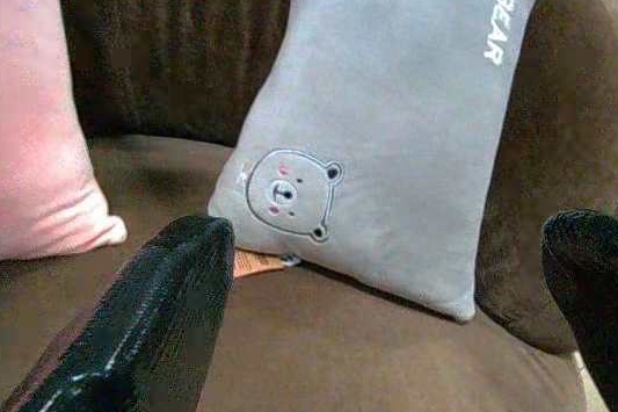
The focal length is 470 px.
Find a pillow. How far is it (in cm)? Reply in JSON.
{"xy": [357, 171], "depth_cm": 40.0}
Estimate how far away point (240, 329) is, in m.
0.381
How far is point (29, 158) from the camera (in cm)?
36.6
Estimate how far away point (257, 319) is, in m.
0.393
